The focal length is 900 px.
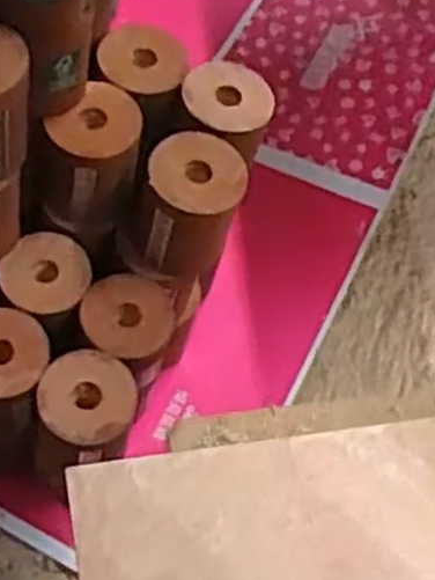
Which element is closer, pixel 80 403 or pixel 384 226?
pixel 80 403

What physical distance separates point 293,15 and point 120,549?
2.863ft

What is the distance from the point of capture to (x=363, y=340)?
3.195 ft

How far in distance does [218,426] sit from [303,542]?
8.6cm

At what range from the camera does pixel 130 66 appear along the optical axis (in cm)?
74.7

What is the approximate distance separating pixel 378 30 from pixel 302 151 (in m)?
0.22

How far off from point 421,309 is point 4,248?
0.48 metres

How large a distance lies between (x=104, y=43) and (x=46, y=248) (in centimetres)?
18.1

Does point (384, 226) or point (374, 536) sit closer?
point (374, 536)

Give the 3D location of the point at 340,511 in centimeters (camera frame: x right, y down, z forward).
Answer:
(7.3, 13.2, 55.8)

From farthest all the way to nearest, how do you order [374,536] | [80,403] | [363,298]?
1. [363,298]
2. [80,403]
3. [374,536]

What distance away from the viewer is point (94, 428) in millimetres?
705

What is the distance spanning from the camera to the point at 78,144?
0.70 metres

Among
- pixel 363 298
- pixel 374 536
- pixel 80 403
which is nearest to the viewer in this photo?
pixel 374 536

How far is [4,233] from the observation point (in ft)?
2.34

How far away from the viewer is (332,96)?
1143mm

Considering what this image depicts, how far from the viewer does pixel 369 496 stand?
56.5 cm

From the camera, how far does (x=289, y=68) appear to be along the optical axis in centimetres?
116.5

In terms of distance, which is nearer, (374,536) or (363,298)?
(374,536)

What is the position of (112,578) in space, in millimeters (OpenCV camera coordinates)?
(-60, 162, 513)

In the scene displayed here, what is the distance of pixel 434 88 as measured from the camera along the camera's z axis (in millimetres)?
1142

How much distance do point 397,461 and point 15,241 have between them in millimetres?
351

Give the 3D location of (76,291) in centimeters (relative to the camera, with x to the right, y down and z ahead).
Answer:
(-11.9, 0.1, 75.3)
